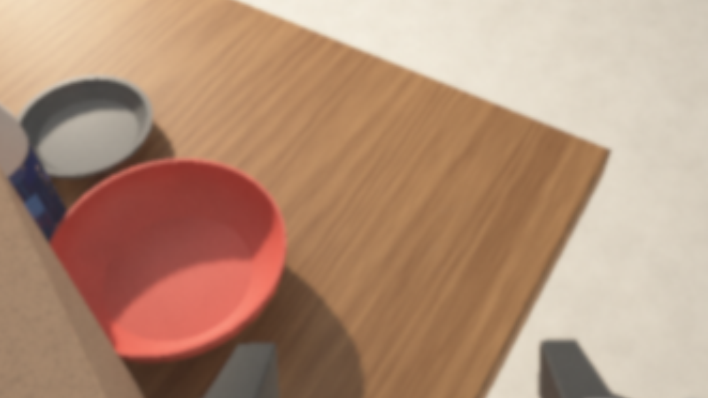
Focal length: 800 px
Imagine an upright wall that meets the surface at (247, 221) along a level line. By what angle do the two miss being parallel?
53°

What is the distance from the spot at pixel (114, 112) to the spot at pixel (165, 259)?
0.120 meters

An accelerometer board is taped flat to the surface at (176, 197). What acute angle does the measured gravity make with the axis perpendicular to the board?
39°

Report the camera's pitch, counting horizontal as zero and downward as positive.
53°

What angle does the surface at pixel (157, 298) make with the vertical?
90°

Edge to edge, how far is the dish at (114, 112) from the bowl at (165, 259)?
0.027 meters

